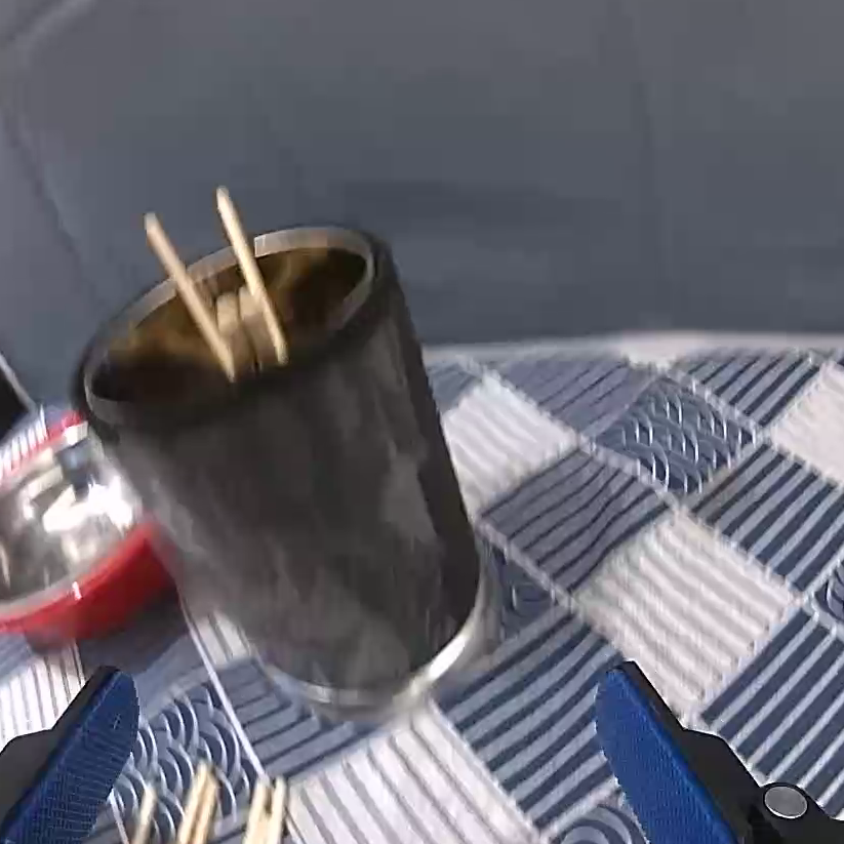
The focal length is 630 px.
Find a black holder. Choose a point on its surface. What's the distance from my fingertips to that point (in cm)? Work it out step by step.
Where the fingertips would meet: pixel (362, 675), depth ≈ 12.9 cm
Black holder: pixel (287, 487), depth ≈ 16.6 cm
Forward = object depth - fingertip depth = 16.6 - 12.9 = 3.7 cm
Right of the fingertips ≈ -1.9 cm
Down from the fingertips ≈ -4.0 cm
Total distance = √(forward² + right² + down²) = √(3.7² + (-1.9)² + (-4.0)²) = 5.8 cm
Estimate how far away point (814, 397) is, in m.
0.278
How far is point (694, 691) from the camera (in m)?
0.209
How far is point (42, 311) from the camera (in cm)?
47.6
